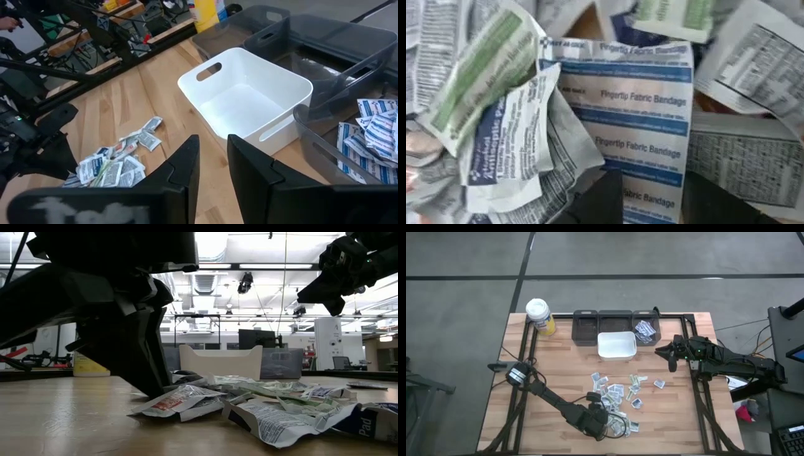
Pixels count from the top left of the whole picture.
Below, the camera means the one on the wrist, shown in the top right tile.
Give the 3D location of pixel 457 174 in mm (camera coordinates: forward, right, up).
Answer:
(129, -56, -24)

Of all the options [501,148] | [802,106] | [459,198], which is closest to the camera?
[802,106]

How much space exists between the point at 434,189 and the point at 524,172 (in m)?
0.059

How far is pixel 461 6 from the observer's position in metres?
0.126

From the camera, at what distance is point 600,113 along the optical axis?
3.98 inches

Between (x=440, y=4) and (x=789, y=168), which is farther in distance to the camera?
(x=440, y=4)

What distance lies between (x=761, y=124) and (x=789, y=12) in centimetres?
3.3

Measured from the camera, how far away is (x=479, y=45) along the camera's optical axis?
4.66 inches

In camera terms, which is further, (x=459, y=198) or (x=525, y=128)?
(x=459, y=198)

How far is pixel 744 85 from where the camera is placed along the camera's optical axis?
0.286ft

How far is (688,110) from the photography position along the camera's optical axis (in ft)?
0.298

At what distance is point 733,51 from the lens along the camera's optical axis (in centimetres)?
8.9

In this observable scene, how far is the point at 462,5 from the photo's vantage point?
125 millimetres

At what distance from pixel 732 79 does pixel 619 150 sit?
0.124 feet

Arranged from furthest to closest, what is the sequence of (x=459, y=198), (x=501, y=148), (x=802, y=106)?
(x=459, y=198) → (x=501, y=148) → (x=802, y=106)

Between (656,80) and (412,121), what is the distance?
0.108 metres

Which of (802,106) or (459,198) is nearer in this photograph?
(802,106)

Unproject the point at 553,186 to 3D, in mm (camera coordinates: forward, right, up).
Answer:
(95, -14, -21)

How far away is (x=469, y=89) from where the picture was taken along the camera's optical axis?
0.119 m

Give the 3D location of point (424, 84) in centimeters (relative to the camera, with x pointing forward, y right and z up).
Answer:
(13.4, -7.1, 1.1)

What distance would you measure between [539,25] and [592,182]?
5.5cm

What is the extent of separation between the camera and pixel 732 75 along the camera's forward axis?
0.088 meters
